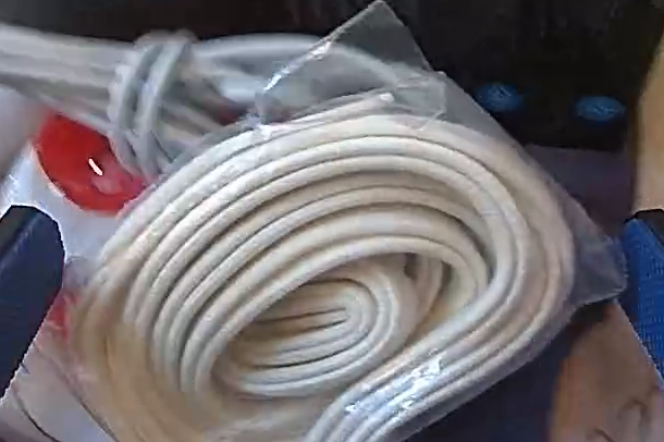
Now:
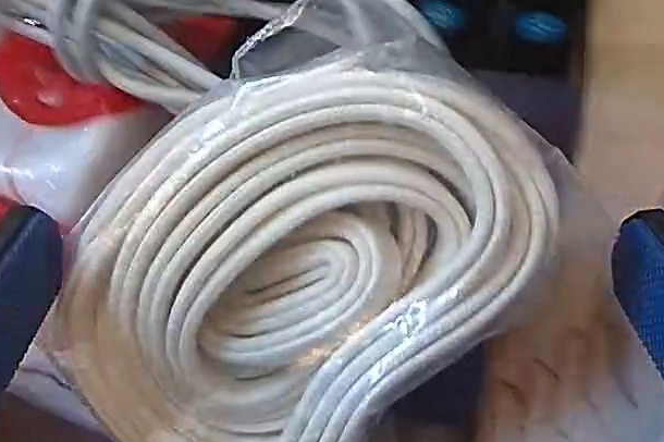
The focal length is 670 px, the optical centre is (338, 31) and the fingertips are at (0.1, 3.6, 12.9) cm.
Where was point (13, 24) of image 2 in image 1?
[60, 106]
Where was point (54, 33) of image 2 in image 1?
[111, 128]
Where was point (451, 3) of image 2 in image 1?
[508, 86]
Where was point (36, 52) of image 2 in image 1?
[87, 138]
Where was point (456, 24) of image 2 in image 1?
[512, 105]
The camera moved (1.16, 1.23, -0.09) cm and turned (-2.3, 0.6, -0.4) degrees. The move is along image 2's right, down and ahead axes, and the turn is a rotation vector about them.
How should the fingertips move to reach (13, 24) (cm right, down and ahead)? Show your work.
Same point in image 1: (60, 106)
Lens distortion: too large to triangulate
Depth by eye ≈ 13.5 cm
Right of the camera ≈ -7.2 cm
Down from the camera ≈ -0.1 cm
From the fingertips = (right, down, depth) − fingertips = (-7.2, -0.1, 13.5) − (0.1, 3.6, 12.9) = (-7.3, -3.7, 0.6) cm
Between the fingers? no
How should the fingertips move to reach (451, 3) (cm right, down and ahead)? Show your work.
Same point in image 1: (508, 86)
Lens distortion: small
Corrected for the turn = (508, 86) rotated by (2.3, -0.6, 0.4) degrees = (500, 60)
Disparity in y = 60 − 3 = 57 px
Pixels from centre = 60 − 31 = 29 px
Depth = (focal length × move down − pixels from centre × move ahead) / disparity = (670 × 1.23 − 29 × (-0.09)) / 57 = (824.1 − (-2.61)) / 57 = 826.71 / 57 = 14.5 cm
Right of the camera = (x − centre x) × depth / focal length = (451 − 338) × 14.5 / 670 = 2.4 cm
Down from the camera = (y − centre y) × depth / focal length = (3 − 31) × 14.5 / 670 = -0.6 cm
From the fingertips = (right, down, depth) − fingertips = (2.4, -0.6, 14.5) − (0.1, 3.6, 12.9) = (2.3, -4.2, 1.6) cm
Between the fingers? no
